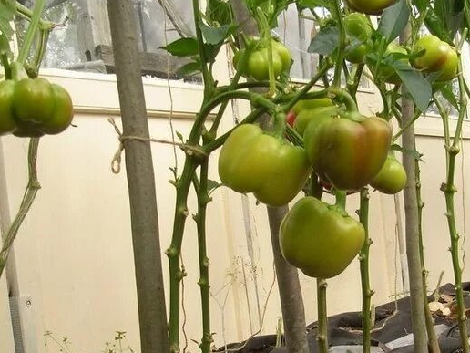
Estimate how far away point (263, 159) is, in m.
0.629
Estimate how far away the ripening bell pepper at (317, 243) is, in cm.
69.0
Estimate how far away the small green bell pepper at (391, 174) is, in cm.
89.2
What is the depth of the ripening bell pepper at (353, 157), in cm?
61.1
